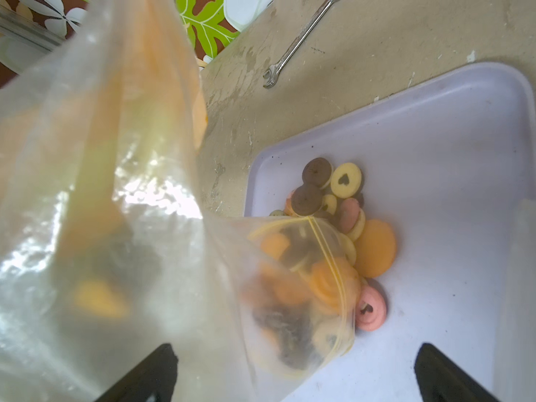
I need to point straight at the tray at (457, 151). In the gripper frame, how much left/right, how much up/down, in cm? Right 11.1 centimeters, up 5.0 centimeters
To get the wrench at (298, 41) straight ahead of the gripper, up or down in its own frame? Up
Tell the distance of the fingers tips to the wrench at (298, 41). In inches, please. 13.7 inches
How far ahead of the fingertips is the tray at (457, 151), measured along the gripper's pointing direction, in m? 0.109 meters
